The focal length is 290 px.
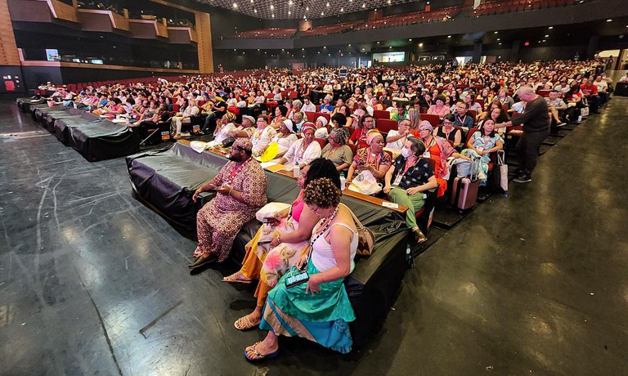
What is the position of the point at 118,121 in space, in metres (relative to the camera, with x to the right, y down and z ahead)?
(-4.83, -1.65, 7.20)

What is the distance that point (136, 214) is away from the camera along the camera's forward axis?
378 centimetres

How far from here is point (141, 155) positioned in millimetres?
4418

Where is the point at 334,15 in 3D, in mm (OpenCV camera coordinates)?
(2373, -20385, 34406)

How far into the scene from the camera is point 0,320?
213 cm

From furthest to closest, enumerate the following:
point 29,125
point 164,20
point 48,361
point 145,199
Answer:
point 164,20
point 29,125
point 145,199
point 48,361

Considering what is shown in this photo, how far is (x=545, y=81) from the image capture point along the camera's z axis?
11.2m

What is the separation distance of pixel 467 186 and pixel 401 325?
2.19 m

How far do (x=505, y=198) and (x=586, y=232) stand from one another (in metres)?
1.03

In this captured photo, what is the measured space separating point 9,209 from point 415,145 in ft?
17.4

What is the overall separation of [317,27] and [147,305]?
39.0 m

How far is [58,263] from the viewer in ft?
9.15

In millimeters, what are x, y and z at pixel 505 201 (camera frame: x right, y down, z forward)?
(2627, 185, 3980)

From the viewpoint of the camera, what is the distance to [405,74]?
18859mm

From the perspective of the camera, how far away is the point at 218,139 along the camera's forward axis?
5613 mm

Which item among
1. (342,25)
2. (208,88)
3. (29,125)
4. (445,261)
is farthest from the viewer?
(342,25)

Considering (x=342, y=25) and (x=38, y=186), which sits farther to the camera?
(x=342, y=25)

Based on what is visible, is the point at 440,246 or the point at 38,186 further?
the point at 38,186

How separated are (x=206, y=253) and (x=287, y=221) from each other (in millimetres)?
1153

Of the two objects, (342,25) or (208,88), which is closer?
(208,88)

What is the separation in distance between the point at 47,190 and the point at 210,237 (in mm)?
3766

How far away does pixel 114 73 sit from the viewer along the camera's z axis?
69.1 feet

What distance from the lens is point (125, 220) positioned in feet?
11.9
